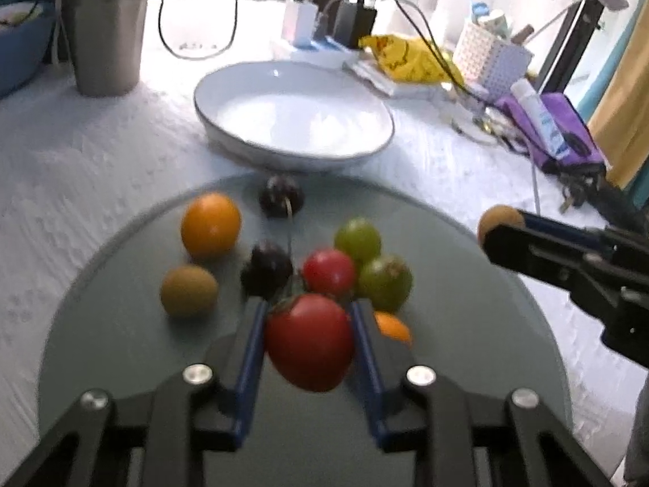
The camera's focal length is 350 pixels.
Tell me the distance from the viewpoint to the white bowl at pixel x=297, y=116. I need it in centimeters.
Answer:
about 31.7 centimeters
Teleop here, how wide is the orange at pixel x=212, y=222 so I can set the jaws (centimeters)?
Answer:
about 3.3 centimeters
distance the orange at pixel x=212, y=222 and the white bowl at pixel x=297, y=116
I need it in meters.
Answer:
about 0.179 meters
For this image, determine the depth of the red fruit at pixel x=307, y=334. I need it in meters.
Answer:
about 0.103 meters
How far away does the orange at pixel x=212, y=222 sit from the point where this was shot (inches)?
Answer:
about 6.8 inches
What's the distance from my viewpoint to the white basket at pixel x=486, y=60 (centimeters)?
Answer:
about 42.7 centimeters
